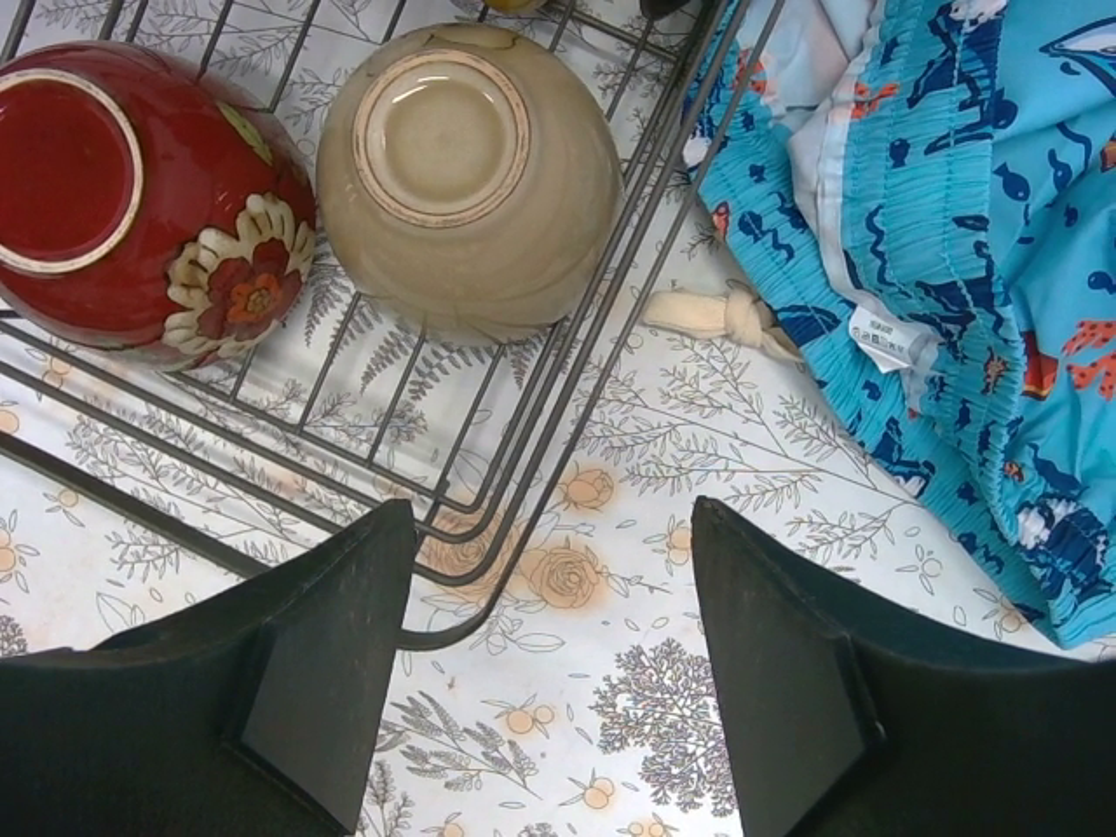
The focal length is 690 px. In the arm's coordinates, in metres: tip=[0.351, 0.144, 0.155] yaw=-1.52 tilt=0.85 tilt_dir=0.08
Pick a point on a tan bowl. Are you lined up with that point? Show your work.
Tan bowl: at (468, 173)
Where the gripper would land if lowered vertically: (568, 463)
Offset right in the picture: about -0.027 m
Offset up in the picture: about 0.093 m
Picture right, in the arm's axes = (cos(yaw), sin(yaw)) = (cos(-1.52), sin(-1.52)) = (0.051, -0.999)
Picture up, in the arm's axes = (-sin(yaw), cos(yaw)) = (0.999, 0.051)
Move = offset right * picture right + offset up * picture up = -0.027 * (0.051, -0.999) + 0.093 * (0.999, 0.051) = (0.092, 0.032) m
Goal = tip + move = (0.351, 0.144) + (0.092, 0.032) = (0.443, 0.176) m
Length of the move = sqrt(0.092^2 + 0.032^2) = 0.097 m
Lined up (within 0.02 m)? 0.097 >= 0.02, so no
